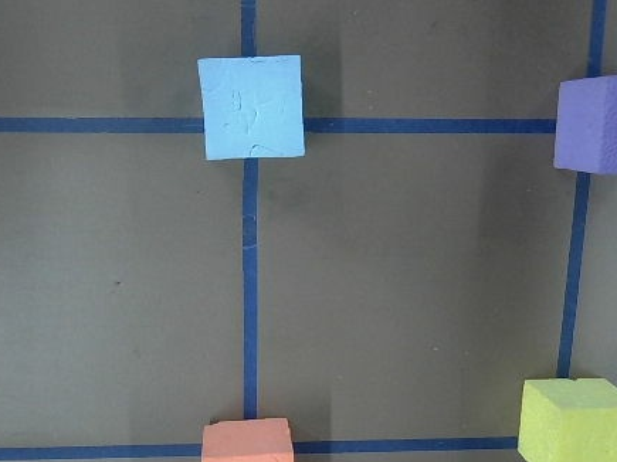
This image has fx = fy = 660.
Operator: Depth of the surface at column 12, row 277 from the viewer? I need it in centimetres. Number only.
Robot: 45.0
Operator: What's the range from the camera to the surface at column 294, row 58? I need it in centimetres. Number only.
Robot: 39.2
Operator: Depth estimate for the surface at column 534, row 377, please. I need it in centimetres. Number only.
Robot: 50.0
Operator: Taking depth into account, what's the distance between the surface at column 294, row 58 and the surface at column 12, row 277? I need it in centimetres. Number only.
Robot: 24.5
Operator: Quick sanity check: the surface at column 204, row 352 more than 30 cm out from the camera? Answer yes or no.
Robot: yes
